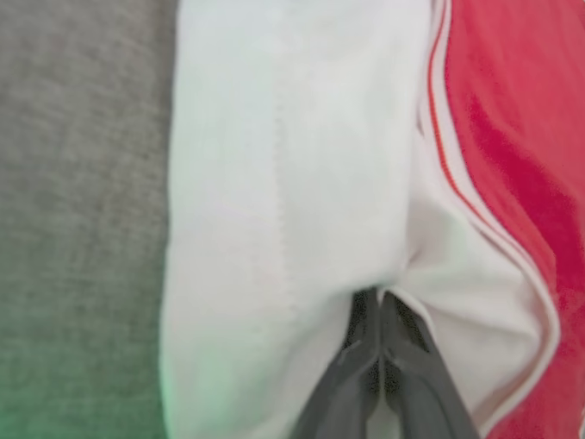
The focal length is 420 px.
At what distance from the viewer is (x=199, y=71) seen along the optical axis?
86 mm

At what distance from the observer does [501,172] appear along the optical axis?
13.4cm

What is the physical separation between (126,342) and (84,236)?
0.02 meters

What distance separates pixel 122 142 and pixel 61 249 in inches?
0.76

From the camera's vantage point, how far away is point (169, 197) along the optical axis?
0.262 ft

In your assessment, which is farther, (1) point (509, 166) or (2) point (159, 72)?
(1) point (509, 166)

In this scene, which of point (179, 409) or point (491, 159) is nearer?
point (179, 409)

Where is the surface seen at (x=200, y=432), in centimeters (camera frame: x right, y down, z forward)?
(-1.5, 3.6, 7.6)

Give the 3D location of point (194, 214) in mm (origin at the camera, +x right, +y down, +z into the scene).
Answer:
(-17, -1, 81)

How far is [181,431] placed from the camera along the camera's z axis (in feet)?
0.25

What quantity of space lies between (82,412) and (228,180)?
0.04m

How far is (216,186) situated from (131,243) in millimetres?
18

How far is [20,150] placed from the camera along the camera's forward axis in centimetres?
7.0

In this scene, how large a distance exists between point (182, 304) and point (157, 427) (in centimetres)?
2.0

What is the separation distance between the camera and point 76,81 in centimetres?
7.5

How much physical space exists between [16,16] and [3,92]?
0.041ft

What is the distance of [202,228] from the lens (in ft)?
0.27

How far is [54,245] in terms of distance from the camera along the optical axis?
0.07 meters

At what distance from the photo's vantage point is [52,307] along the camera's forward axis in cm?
6.9

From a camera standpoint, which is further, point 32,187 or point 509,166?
point 509,166

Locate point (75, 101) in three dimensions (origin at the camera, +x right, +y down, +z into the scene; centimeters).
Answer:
(-3.4, -1.9, 7.5)
